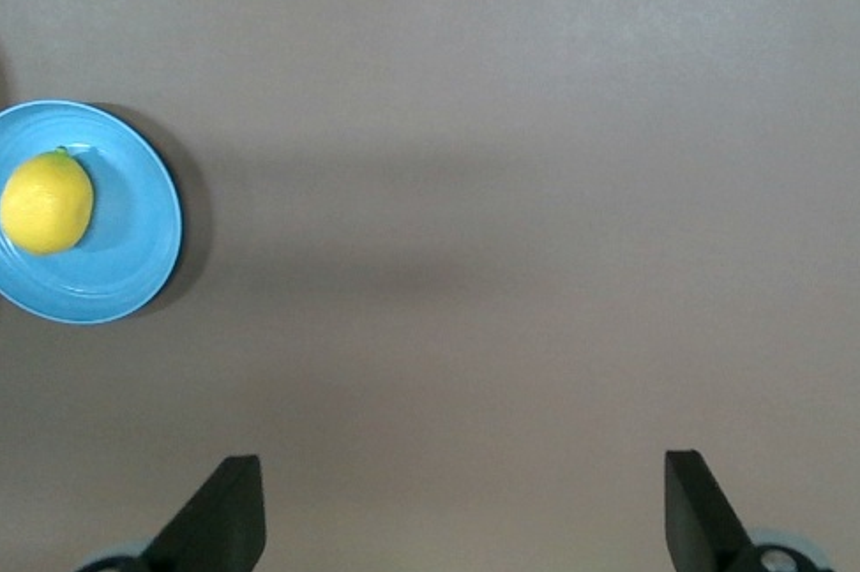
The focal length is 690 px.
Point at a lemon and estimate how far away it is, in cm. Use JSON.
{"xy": [46, 202], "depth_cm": 54.5}
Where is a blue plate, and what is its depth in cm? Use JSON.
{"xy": [133, 249], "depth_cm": 59.9}
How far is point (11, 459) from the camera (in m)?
0.658
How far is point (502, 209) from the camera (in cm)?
59.6
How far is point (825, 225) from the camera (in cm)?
59.1
